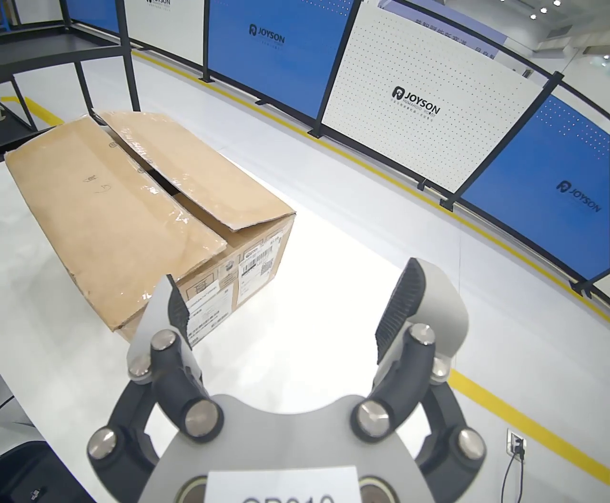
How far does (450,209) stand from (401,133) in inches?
32.12

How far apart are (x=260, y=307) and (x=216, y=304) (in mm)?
100

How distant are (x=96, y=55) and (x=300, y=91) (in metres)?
1.890

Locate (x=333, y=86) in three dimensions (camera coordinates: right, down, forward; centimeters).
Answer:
(33.9, -150.4, 200.9)

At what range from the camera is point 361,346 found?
398 mm

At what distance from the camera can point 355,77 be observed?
1889mm

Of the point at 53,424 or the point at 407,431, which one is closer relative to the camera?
the point at 53,424

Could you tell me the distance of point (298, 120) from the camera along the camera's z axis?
2272 mm

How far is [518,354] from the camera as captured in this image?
121.7 centimetres

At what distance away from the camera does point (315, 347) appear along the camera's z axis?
0.378 m

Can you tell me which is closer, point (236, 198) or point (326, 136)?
point (236, 198)

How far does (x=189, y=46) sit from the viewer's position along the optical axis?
2.205 metres

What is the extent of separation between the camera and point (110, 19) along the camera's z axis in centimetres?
223.5

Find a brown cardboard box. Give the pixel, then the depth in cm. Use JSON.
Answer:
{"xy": [138, 206], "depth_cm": 25.3}

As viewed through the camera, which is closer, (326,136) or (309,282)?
(309,282)

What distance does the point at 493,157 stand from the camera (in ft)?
5.748

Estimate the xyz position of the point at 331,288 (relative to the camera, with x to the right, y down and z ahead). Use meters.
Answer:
(0.068, 0.072, 0.456)

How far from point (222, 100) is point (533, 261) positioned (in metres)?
3.160
